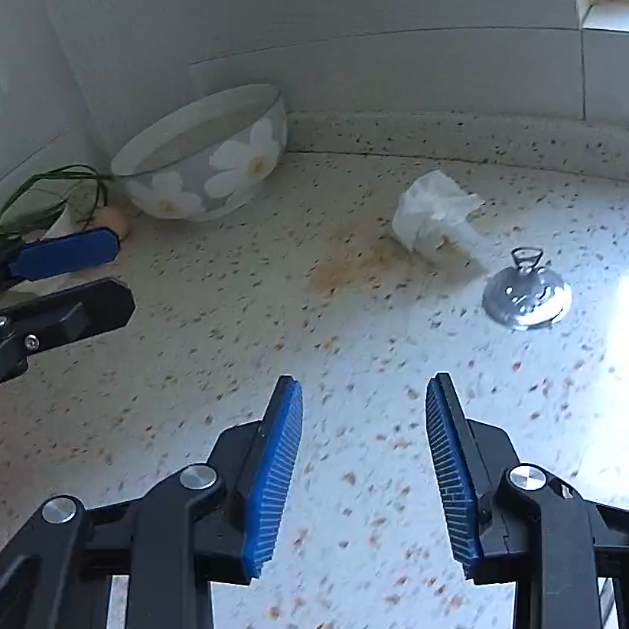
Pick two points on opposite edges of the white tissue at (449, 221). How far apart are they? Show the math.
Actual size ≈ 6.1 cm
Opposite edges: (399, 199), (477, 234)
Size in pixels = √((477 − 399)² + (234 − 199)²) = 85 px
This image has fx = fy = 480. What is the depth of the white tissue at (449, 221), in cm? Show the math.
Depth = focal length × actual size / size in pixels = 480 × 6.1 / 85 = 34.4 cm
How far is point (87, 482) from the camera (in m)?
0.256
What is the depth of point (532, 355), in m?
0.258
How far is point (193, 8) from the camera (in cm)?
48.2
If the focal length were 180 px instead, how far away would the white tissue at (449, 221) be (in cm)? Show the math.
Depth = focal length × actual size / size in pixels = 180 × 6.1 / 85 = 12.9 cm
